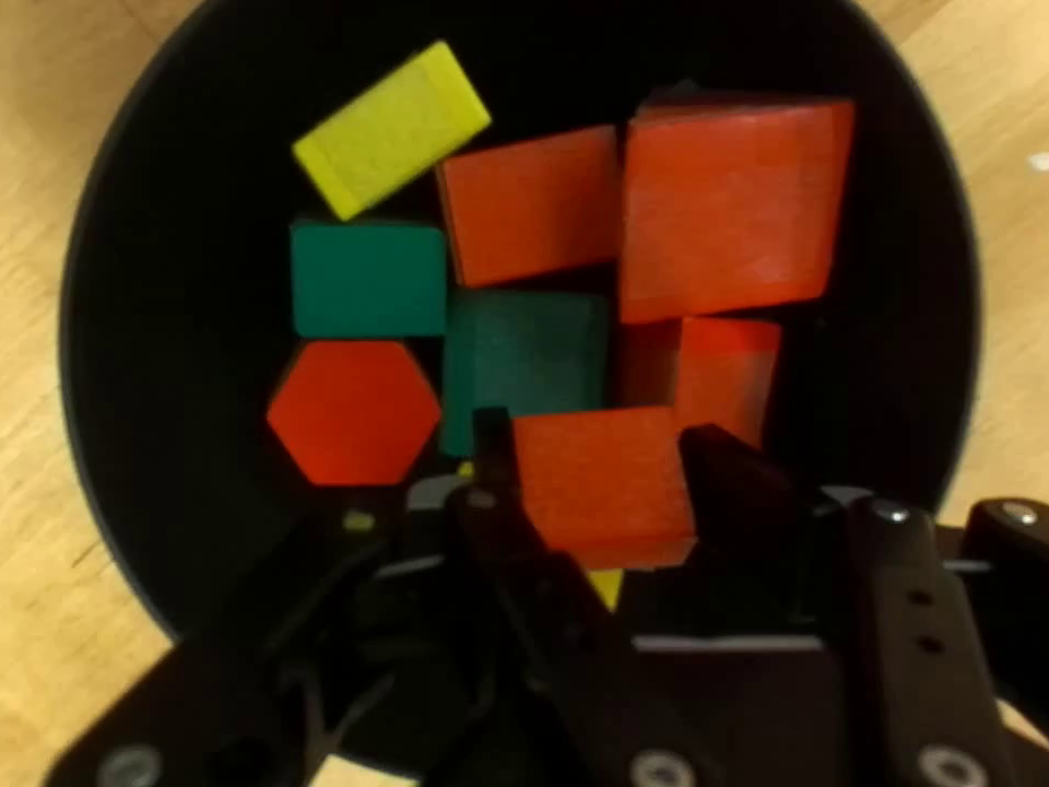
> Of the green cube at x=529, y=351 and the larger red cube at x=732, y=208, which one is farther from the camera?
The green cube
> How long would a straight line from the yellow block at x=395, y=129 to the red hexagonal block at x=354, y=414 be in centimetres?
6.2 cm
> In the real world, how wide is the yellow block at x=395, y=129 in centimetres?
1.9 cm
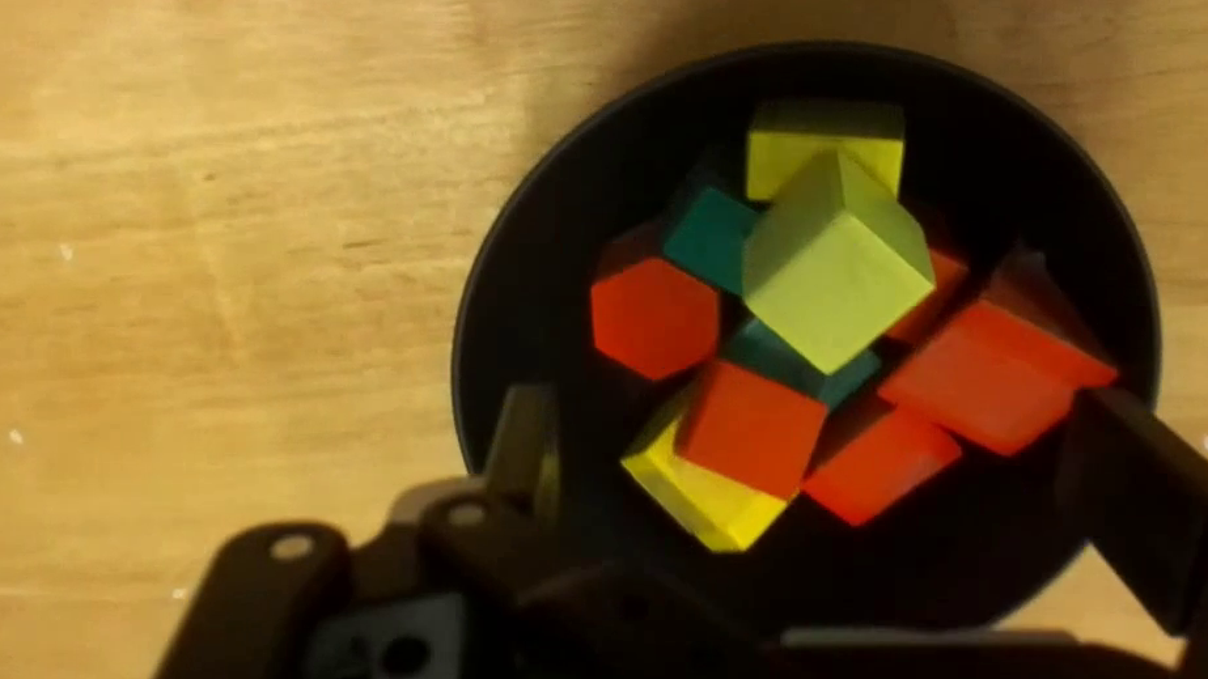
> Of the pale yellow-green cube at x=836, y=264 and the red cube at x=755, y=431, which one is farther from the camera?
The red cube
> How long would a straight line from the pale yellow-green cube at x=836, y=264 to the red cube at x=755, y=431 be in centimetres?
6.0 cm
